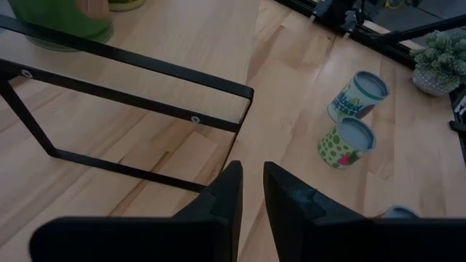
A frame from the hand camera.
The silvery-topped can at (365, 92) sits 0.348 m from the gripper's fingertips.
